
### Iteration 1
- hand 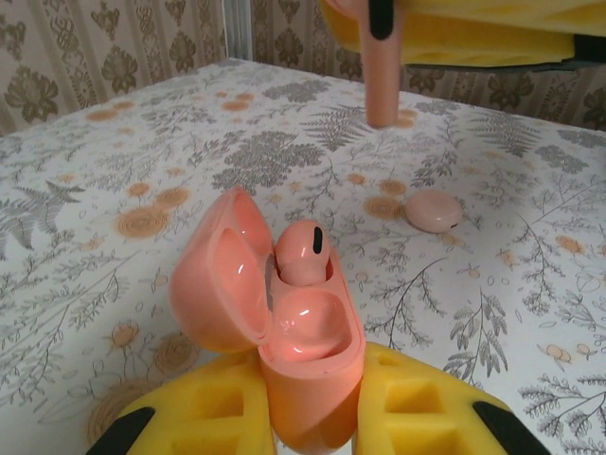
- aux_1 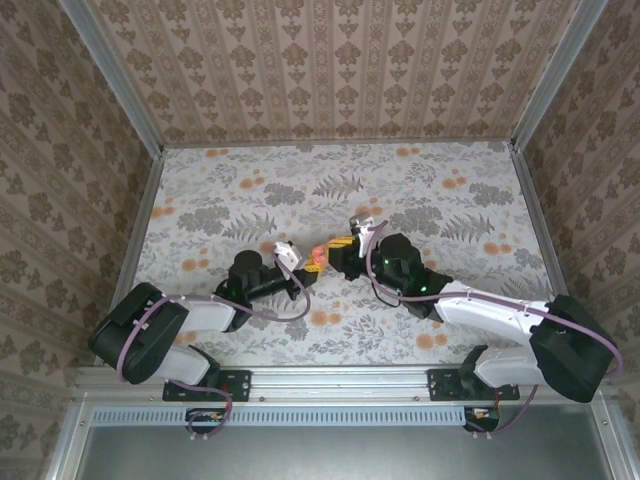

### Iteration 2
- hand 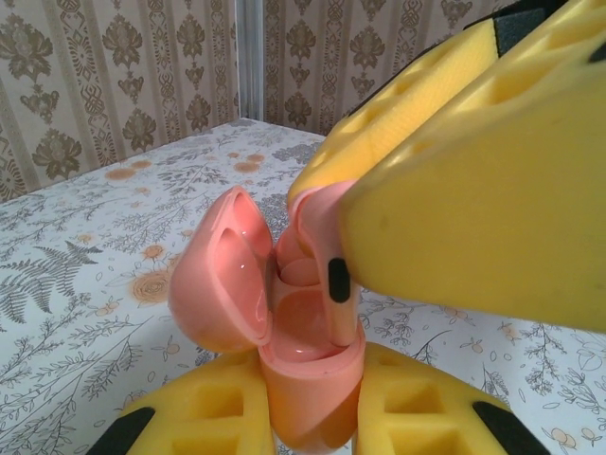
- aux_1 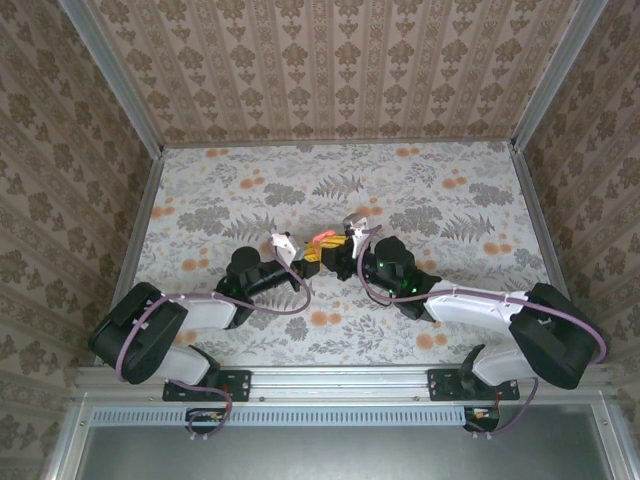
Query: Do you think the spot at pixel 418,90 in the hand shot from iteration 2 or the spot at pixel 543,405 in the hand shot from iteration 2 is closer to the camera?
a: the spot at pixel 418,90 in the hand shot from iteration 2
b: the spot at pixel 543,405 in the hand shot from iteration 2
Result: a
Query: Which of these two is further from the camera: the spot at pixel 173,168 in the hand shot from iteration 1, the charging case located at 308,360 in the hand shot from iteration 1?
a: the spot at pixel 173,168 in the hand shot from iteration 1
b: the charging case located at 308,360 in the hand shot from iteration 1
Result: a
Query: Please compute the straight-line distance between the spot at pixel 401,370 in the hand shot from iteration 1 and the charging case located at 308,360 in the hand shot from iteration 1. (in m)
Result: 0.019 meters.
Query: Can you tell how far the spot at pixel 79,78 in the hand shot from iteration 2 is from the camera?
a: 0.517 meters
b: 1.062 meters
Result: a
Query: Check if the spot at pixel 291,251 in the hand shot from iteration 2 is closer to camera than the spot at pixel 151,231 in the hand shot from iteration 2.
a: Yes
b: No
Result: a
